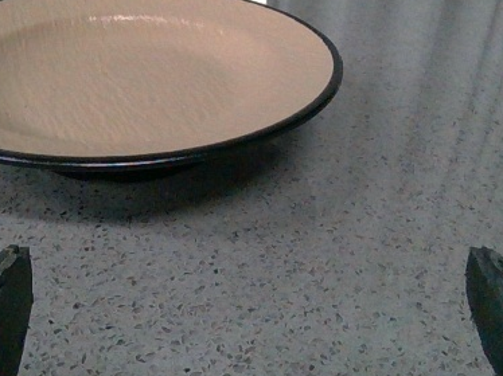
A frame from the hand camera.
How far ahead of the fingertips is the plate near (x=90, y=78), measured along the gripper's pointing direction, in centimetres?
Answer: about 20.8 centimetres
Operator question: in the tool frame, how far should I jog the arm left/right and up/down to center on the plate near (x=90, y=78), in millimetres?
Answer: 68 millimetres left, 52 millimetres down
